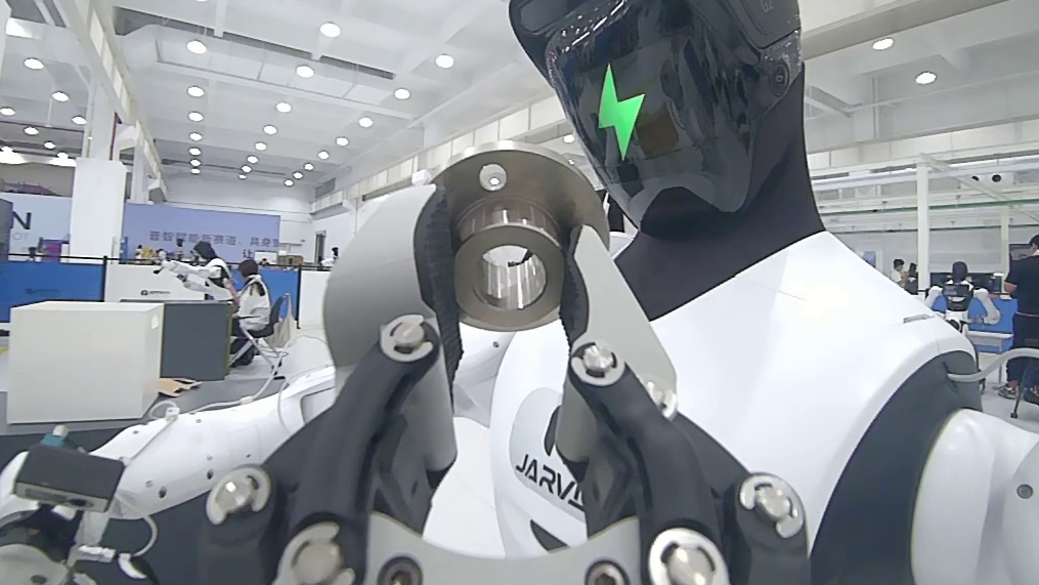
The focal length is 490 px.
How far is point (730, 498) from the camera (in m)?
0.073
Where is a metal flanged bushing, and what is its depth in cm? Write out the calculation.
Location: (517, 206)
Edge pixels: (510, 142), (543, 323)
Size in pixels = √((543 - 510)² + (323 - 142)²) = 184 px
Real size ≈ 5.2 cm
Distance = focal length × real size / size in pixels = 490 × 5.2 / 184 = 13.8 cm
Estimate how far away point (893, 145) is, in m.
6.739
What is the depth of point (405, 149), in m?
8.047
